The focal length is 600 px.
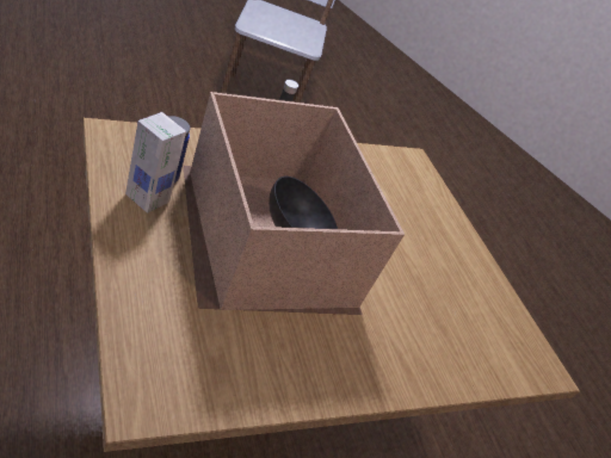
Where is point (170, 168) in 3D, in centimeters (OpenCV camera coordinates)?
(-27.5, -12.2, 120.4)

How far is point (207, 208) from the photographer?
48.71 inches

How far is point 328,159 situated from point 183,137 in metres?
0.366

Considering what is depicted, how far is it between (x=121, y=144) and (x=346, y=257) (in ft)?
2.026

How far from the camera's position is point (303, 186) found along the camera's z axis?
4.246 feet

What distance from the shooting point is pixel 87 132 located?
1.363 metres

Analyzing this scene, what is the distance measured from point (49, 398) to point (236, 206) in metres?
1.091

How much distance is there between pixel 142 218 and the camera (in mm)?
1228

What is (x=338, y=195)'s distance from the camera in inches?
52.72

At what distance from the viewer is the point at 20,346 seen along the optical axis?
1839mm

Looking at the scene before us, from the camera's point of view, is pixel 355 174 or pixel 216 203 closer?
pixel 216 203

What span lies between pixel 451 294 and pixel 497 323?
0.117 m

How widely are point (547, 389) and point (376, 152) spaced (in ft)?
2.533

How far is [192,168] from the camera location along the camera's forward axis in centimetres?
135.9

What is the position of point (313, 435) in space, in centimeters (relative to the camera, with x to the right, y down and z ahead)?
(2.5, 67.7, 196.2)

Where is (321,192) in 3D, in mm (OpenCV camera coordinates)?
(38, -86, 1416)

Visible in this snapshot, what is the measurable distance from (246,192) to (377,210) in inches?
13.79

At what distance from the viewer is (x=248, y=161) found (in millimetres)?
1402

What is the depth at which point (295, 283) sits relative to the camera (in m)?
1.128
